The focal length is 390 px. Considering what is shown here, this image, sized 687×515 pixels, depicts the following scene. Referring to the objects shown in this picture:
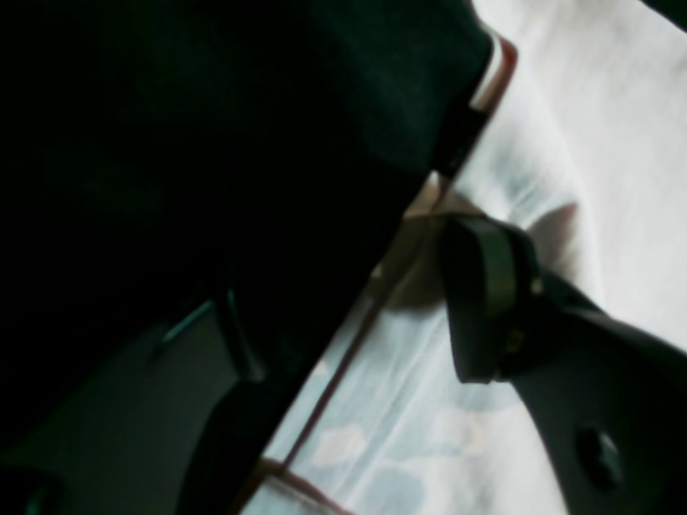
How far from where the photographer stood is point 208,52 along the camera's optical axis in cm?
10.2

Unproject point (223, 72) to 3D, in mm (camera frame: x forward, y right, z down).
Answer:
(103, -30, -48)

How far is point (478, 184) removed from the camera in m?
0.109

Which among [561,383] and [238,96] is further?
[238,96]

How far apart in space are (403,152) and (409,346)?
2.16 inches

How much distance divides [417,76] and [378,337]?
7.4cm

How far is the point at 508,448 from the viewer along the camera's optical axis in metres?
0.120

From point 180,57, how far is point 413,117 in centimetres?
6.2

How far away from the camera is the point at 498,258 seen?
8.2 centimetres

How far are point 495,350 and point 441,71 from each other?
0.076 m

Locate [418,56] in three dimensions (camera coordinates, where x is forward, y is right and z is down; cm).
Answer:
(10.5, 2.1, -5.5)

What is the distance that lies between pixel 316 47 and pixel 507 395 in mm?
114

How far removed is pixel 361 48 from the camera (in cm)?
10.2

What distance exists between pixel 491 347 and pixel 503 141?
6.0 cm

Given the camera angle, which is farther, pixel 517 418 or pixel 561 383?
pixel 517 418

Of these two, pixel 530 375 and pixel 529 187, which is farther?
pixel 529 187

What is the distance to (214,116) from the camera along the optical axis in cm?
10.4

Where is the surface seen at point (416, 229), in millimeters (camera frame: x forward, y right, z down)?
(109, 21, -8)

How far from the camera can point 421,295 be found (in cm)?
11.0

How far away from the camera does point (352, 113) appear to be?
10.4 centimetres

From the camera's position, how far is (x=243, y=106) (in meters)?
0.104
